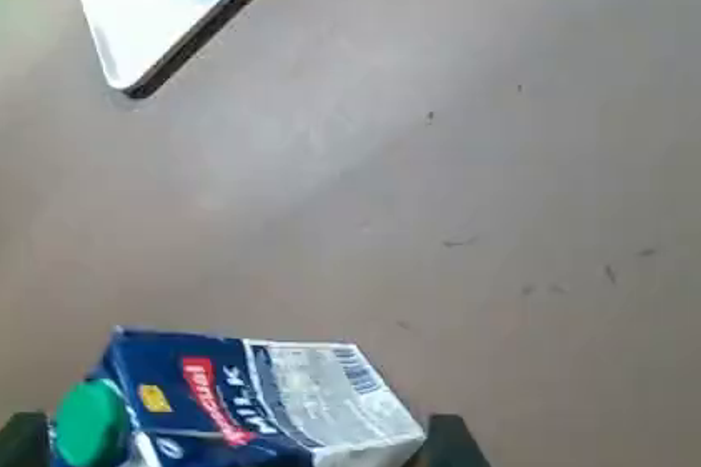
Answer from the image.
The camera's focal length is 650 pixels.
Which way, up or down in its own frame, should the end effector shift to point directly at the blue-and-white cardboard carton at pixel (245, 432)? down
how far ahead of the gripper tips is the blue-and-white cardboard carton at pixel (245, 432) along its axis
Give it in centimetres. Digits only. 9.7
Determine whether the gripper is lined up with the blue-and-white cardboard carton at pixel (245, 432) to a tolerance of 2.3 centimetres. no
